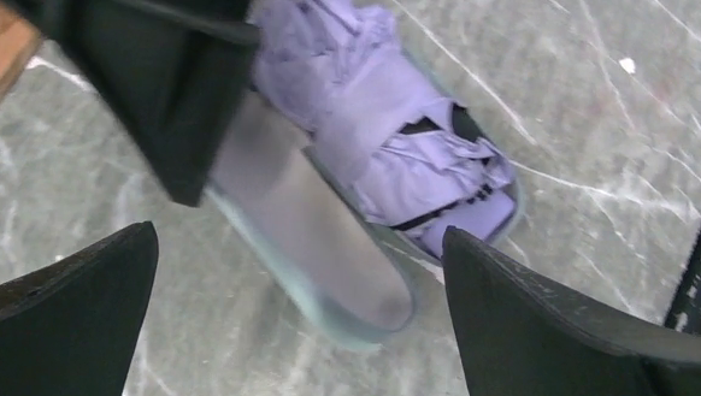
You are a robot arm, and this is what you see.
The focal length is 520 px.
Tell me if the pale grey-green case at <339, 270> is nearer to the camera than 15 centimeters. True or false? False
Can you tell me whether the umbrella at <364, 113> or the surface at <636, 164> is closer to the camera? The umbrella at <364, 113>
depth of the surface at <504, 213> 27.7 centimeters
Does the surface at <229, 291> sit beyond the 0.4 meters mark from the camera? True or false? False
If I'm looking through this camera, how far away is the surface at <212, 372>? 29.0 centimeters
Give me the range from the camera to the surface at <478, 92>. 32.7 centimeters
